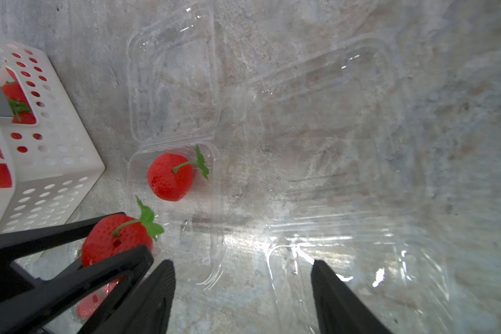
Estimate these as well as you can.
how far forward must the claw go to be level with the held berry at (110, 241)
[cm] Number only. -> 2.6
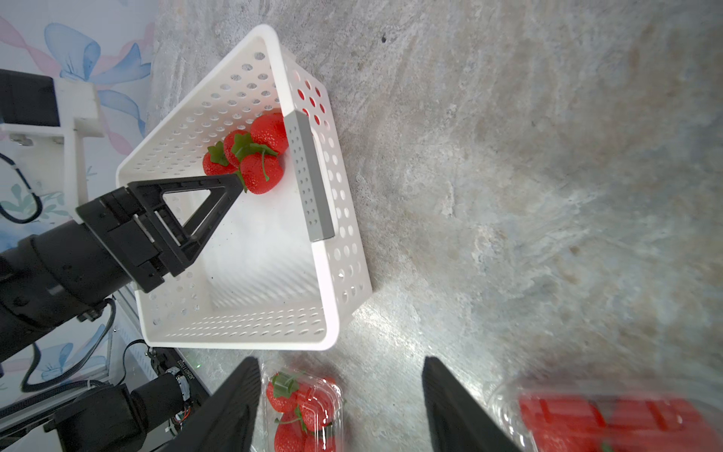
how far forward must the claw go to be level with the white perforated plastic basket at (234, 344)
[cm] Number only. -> 8.4
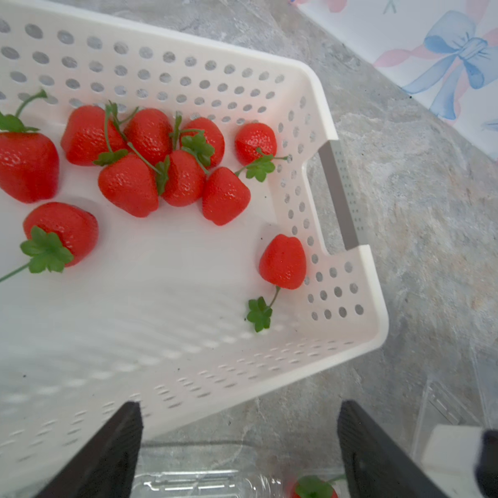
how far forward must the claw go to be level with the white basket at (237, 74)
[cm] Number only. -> 18.3
